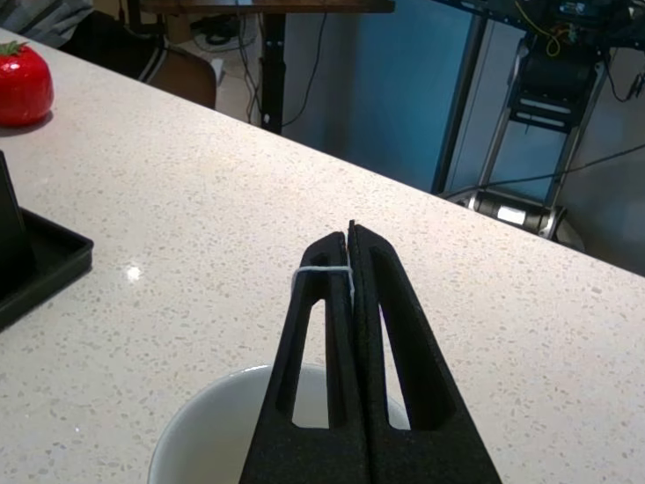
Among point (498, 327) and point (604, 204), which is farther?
point (604, 204)

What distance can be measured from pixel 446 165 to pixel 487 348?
133.7 centimetres

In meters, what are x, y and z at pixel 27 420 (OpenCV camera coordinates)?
(-0.154, 0.093, 0.286)

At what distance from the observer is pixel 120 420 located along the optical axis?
0.952ft

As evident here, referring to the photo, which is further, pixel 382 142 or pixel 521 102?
pixel 382 142

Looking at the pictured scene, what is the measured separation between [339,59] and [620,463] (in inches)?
60.81

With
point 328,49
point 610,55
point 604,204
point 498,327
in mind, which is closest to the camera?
point 498,327

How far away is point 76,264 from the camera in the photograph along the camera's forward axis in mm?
369

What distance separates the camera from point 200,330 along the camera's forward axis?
0.346 metres

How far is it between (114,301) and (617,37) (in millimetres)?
1049

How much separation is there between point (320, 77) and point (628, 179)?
0.894m

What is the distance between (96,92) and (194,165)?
193 mm

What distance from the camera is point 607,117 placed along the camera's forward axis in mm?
1365

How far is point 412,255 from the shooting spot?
0.423m

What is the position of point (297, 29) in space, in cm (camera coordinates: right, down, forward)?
(-7.4, -62.6, 171.4)

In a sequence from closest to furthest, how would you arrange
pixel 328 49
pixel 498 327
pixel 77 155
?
1. pixel 498 327
2. pixel 77 155
3. pixel 328 49

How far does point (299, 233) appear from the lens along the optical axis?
0.435 m

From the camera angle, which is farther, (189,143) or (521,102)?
(521,102)

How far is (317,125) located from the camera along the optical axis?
6.032ft

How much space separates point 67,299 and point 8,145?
0.770ft

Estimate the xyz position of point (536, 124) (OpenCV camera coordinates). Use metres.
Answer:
(0.445, -0.243, 1.212)

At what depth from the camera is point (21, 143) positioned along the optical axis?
52.0 cm

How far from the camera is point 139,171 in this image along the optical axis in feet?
1.616
